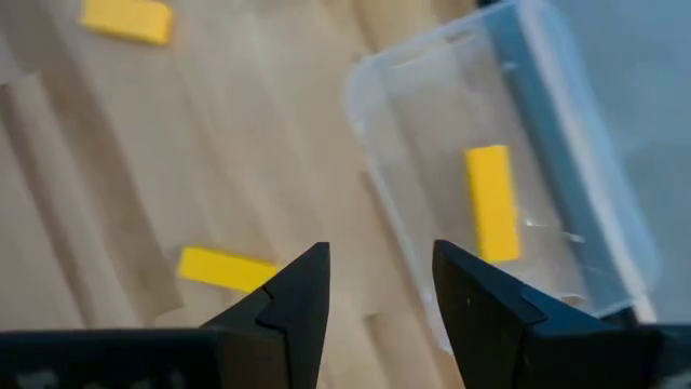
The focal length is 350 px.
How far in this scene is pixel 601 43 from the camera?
283 mm

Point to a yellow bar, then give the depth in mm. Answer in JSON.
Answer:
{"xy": [491, 202], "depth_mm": 271}

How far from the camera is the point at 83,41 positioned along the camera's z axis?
11.53 inches

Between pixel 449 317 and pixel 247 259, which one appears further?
pixel 247 259

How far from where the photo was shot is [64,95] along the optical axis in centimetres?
29.4

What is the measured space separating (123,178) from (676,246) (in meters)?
0.46

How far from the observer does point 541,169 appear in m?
0.29

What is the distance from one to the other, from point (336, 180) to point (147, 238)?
0.549ft

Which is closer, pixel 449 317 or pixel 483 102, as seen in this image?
pixel 449 317

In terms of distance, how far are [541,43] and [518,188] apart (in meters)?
0.12

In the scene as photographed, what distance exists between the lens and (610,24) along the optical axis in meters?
0.28

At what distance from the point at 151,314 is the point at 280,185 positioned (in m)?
0.16

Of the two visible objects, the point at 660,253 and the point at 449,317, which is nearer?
the point at 449,317

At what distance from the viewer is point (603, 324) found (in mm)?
59

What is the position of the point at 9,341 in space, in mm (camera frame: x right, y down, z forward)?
(-36, 15, 36)

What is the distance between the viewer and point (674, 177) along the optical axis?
28.5 cm

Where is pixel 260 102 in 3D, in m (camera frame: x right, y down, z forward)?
(-0.076, -0.078, 0.293)

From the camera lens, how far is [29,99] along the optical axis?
294 mm
